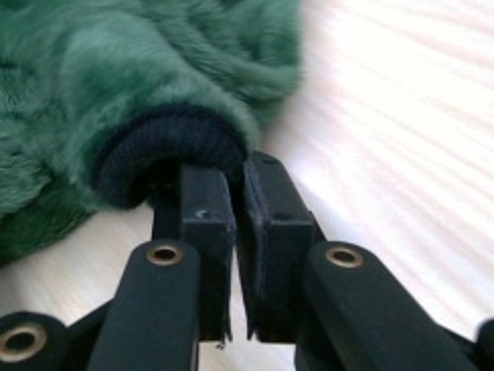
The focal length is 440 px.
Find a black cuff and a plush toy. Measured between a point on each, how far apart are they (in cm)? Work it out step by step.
Black cuff: pixel (177, 134), depth ≈ 9.3 cm
Plush toy: pixel (104, 71), depth ≈ 9.6 cm
Gap in the image plane ≈ 2.1 cm
Depth gap = 9.6 − 9.3 = 0.3 cm
Distance = √(gap in the image plane² + depth gap²) = √(2.1² + 0.3²) = 2.1 cm
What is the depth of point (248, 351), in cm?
13.6
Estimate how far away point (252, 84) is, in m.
0.165
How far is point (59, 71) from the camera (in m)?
0.111
